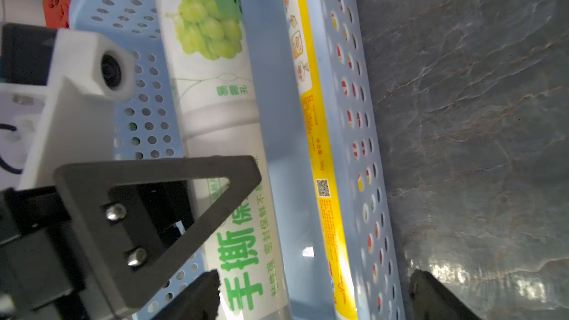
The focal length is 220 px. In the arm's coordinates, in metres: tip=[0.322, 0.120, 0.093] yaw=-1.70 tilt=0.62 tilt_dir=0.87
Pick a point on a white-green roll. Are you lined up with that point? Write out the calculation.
White-green roll: pixel (215, 71)
Where the gripper would land if lowered straight down: (369, 221)
Gap right in the image: about -0.065 m
Gap up in the image: about 0.090 m
Image right, in the arm's axes = (cos(yaw), sin(yaw)) = (cos(-1.70), sin(-1.70)) = (-0.129, -0.992)
Image up, in the arm's axes = (-sin(yaw), cos(yaw)) = (0.992, -0.129)
Move = gap right * image right + gap up * image up = -0.065 * (-0.129, -0.992) + 0.090 * (0.992, -0.129) = (0.098, 0.053) m
Goal = tip + move = (0.322, 0.120) + (0.098, 0.053) = (0.420, 0.173) m
Distance to move = sqrt(0.098^2 + 0.053^2) = 0.111 m
Lined up (within 0.02 m)? 0.111 >= 0.02, so no
